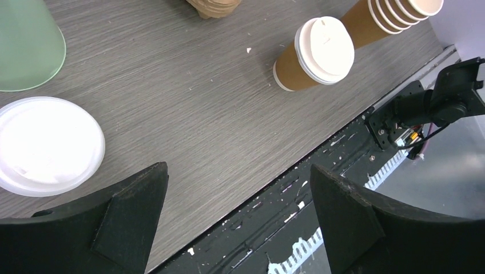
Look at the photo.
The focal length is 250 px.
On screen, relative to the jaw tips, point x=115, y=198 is lower.
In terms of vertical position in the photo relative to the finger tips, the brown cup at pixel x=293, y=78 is further up.
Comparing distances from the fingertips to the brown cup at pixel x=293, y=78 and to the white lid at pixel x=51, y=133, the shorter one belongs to the white lid.
